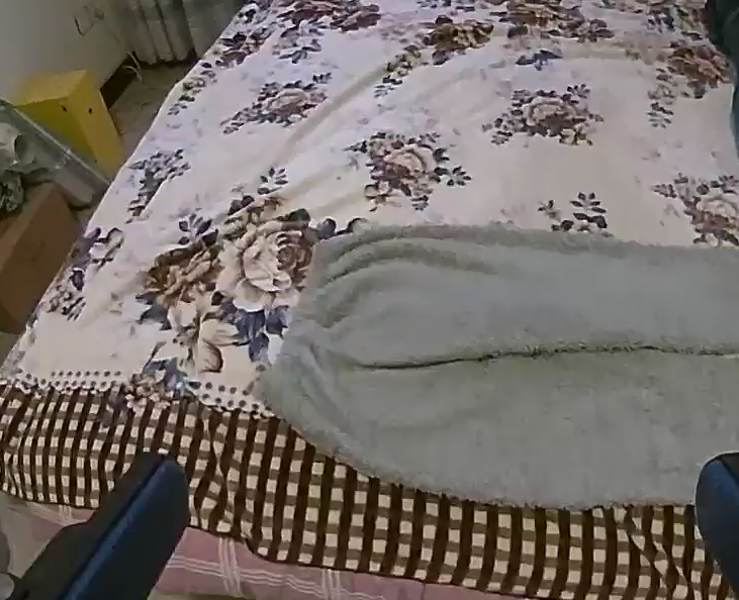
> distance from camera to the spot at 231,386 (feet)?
The spot at 231,386 has a depth from the camera of 2.8 ft.
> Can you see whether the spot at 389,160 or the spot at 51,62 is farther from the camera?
Between the spot at 389,160 and the spot at 51,62, the greater distance from the camera belongs to the spot at 51,62.
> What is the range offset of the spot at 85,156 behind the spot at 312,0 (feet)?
The extra depth of the spot at 85,156 over the spot at 312,0 is 0.9 ft.
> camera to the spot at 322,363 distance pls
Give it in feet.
The distance from the camera to the spot at 322,363 is 2.7 ft.
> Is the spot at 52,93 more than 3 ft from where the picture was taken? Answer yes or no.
Yes
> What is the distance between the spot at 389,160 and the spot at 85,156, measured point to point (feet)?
The direct distance between the spot at 389,160 and the spot at 85,156 works out to 4.1 ft.
